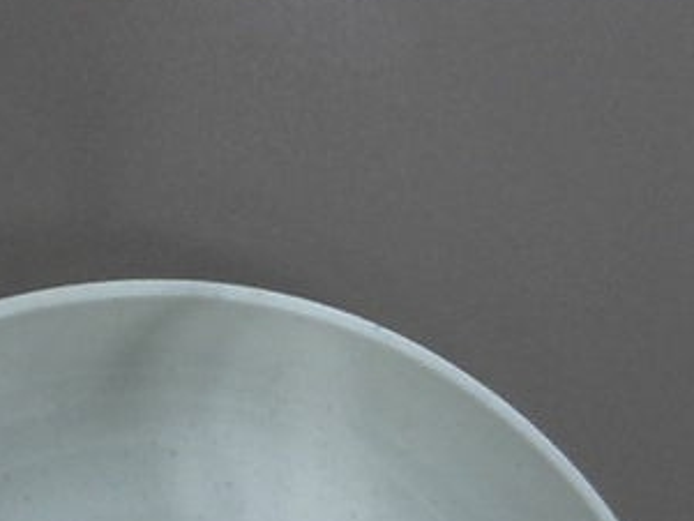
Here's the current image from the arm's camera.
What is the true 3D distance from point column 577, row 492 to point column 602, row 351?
approx. 0.044 metres

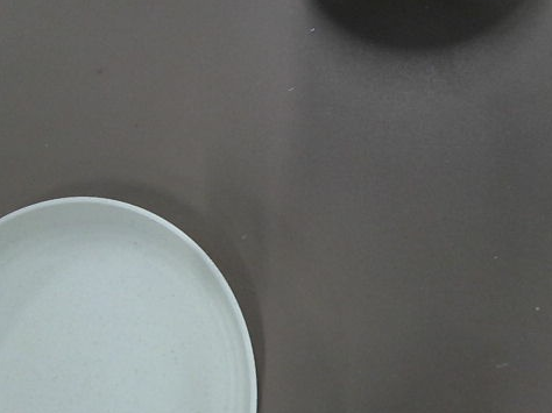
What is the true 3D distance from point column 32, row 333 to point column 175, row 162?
approx. 0.126 metres

